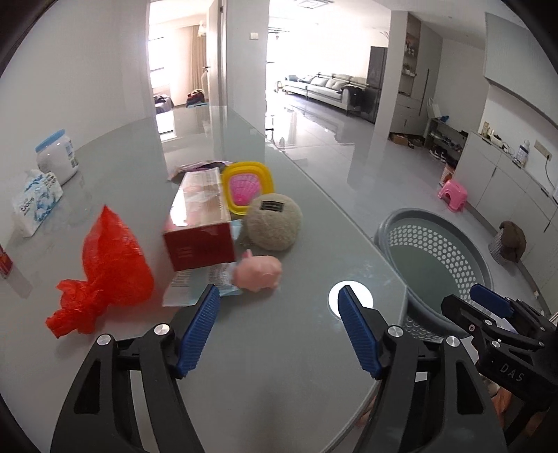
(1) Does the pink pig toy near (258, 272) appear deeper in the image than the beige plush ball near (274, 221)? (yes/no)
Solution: No.
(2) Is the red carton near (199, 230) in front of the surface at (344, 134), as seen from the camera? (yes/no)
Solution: Yes.
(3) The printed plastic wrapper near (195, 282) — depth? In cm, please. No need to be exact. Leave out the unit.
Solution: 18
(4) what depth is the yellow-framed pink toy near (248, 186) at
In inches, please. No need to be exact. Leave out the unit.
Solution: 12
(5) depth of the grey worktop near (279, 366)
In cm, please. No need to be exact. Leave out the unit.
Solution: 16
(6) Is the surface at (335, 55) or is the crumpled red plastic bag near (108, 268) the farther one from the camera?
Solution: surface at (335, 55)
